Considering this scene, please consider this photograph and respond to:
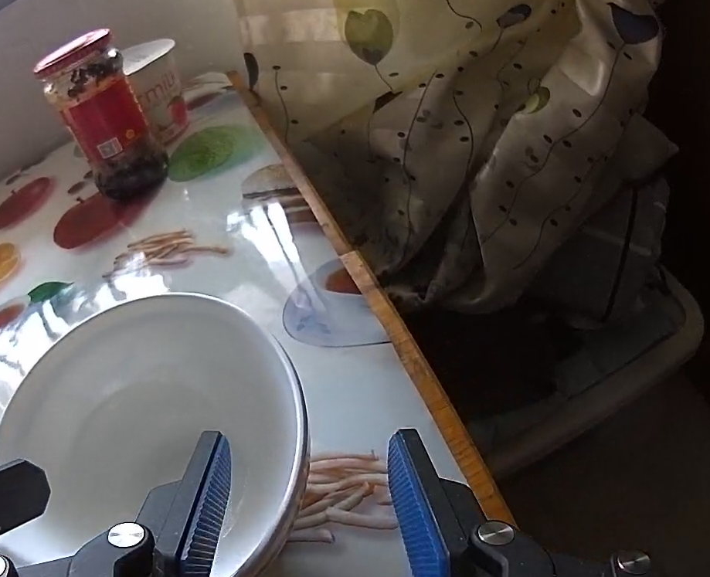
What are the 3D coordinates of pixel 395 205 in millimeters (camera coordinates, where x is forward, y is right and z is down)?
(456, 40, -80)

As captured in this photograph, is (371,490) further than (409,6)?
No

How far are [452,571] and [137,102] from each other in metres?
0.366

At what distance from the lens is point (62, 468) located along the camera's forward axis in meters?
0.133

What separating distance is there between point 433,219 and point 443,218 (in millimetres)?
21

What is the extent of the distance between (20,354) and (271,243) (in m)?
0.185

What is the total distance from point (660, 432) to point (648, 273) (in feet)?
1.316

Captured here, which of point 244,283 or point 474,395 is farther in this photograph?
point 474,395

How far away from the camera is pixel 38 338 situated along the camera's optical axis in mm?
262

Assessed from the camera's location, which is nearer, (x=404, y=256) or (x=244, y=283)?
(x=244, y=283)

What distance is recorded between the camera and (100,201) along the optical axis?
36.4 centimetres

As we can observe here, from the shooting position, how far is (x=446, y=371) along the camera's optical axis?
1.714 ft

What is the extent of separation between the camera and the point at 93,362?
15.0 centimetres

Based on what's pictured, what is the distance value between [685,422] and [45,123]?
1.119m

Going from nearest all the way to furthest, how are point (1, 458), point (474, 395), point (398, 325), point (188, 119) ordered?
point (1, 458) < point (398, 325) < point (188, 119) < point (474, 395)

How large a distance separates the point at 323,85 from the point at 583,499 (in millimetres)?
709

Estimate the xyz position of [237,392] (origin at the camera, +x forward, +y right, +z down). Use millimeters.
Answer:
(139, -36, 31)

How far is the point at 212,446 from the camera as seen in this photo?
10.4 cm

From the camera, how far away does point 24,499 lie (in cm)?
10.7

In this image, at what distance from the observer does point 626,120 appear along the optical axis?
0.345 metres

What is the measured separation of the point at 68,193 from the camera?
1.290ft

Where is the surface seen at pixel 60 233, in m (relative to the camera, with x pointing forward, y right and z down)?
(0.345, -0.247, -0.050)

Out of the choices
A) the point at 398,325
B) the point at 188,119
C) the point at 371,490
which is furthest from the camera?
the point at 188,119
